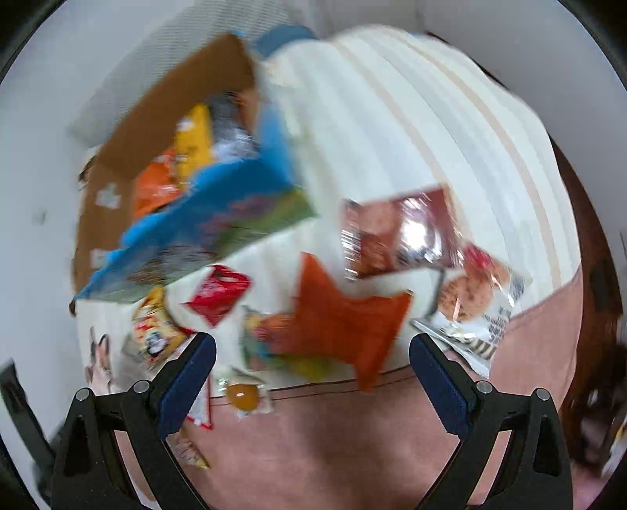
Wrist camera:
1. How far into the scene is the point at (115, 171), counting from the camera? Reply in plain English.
The camera depth at the point at (115, 171) is 29.4 centimeters.
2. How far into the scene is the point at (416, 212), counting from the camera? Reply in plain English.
The camera depth at the point at (416, 212) is 16.7 centimeters.
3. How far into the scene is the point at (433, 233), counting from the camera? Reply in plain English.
The camera depth at the point at (433, 233) is 16.2 centimeters.
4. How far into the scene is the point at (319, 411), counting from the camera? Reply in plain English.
The camera depth at the point at (319, 411) is 18.8 centimeters.
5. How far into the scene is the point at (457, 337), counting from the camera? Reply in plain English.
The camera depth at the point at (457, 337) is 14.8 centimeters.
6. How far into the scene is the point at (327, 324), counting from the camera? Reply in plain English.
The camera depth at the point at (327, 324) is 17.9 centimeters.
